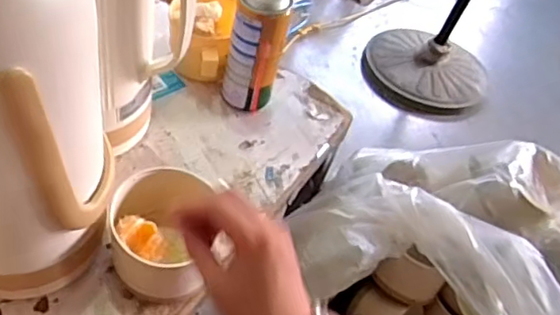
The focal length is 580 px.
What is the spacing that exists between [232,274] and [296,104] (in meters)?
0.41

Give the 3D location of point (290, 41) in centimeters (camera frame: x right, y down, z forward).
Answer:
(3.2, -41.3, 205.1)

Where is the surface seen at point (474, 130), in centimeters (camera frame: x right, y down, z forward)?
(60.9, -9.4, 197.4)

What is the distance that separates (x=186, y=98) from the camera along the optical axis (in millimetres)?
742

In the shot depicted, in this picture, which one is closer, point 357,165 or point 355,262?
point 355,262

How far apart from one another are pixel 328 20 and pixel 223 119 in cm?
176.8

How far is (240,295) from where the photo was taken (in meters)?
0.40

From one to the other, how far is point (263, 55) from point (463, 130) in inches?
55.33

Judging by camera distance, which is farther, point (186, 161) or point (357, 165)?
point (357, 165)

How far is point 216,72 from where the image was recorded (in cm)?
73.1

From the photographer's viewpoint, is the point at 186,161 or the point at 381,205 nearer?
the point at 186,161

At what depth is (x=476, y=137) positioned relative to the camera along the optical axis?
6.447ft

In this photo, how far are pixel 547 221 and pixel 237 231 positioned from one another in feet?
1.92

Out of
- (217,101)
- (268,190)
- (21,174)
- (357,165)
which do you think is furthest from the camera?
(357,165)

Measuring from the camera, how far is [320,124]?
0.77 m

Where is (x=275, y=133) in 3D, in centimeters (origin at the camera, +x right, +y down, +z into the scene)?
(-0.8, -3.1, 74.0)

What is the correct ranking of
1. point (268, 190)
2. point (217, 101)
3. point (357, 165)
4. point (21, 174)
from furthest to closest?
point (357, 165)
point (217, 101)
point (268, 190)
point (21, 174)

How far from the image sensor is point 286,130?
74.6 cm

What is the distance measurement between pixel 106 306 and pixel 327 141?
1.130ft

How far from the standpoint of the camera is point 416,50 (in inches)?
81.56

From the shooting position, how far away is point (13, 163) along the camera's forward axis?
38.1cm

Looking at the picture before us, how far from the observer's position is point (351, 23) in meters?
2.30

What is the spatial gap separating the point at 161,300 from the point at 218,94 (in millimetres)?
302
